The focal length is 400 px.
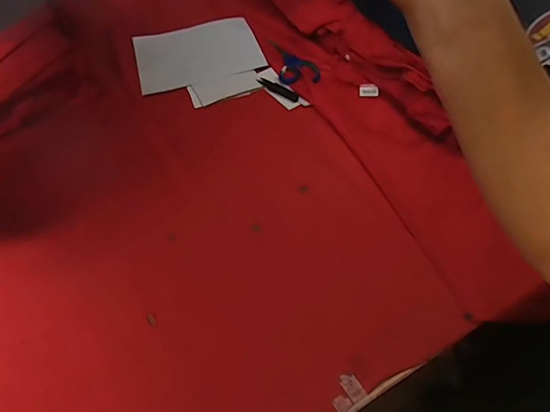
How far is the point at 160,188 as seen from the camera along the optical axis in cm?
62.4

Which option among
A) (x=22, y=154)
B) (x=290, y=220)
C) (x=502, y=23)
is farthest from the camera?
(x=22, y=154)

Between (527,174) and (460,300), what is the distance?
0.929ft

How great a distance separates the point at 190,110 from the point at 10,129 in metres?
0.322

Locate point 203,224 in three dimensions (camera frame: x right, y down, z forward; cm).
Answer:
(-10.6, 2.8, 59.0)

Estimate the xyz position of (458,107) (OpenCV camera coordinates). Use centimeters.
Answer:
(12.6, -6.8, 28.4)

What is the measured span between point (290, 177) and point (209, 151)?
14.9 centimetres

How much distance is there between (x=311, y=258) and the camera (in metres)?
0.582

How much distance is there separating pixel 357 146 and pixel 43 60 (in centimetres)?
56.2

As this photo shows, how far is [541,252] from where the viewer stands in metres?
0.301

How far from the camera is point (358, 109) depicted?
0.720 m

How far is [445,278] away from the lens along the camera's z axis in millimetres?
537

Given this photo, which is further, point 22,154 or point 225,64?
point 225,64

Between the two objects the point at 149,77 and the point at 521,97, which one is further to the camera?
the point at 149,77

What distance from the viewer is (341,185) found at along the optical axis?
63.3 centimetres

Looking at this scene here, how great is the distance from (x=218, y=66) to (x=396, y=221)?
47.0 cm

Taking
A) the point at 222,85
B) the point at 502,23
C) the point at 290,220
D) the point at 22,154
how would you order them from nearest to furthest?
the point at 502,23
the point at 290,220
the point at 22,154
the point at 222,85

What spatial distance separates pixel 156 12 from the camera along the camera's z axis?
101.8cm

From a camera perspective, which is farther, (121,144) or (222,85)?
(222,85)

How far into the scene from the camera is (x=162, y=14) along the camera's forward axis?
100.6cm

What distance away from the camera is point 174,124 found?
72.3cm

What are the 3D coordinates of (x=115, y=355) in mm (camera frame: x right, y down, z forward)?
(-199, 186, 495)

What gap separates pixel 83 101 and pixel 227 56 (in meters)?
0.296
